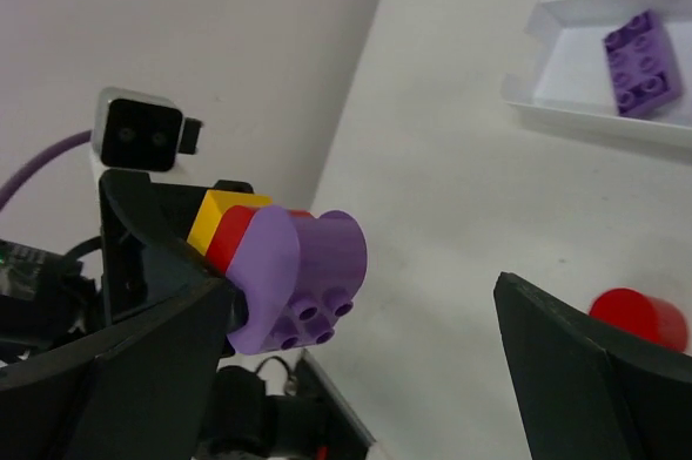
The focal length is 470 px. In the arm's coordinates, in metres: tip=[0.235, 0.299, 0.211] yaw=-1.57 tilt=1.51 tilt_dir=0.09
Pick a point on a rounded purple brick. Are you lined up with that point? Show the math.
Rounded purple brick: pixel (300, 275)
Spot straight below the gripper: (673, 370)
Gap right in the picture ≈ -0.015 m
Gap up in the picture ≈ 0.006 m
Picture right, in the arm's axes = (cos(yaw), sin(yaw)) = (cos(-1.57), sin(-1.57)) = (0.001, -1.000)
Picture up, in the arm's axes = (-sin(yaw), cos(yaw)) = (1.000, 0.001)
Move = gap right * picture right + gap up * picture up = -0.015 * (0.001, -1.000) + 0.006 * (1.000, 0.001) = (0.006, 0.015) m
Goal = tip + move = (0.235, 0.299) + (0.006, 0.015) = (0.241, 0.314) m
Distance to move = sqrt(0.006^2 + 0.015^2) = 0.016 m
Lined up (within 0.02 m)? 0.016 < 0.02, so yes
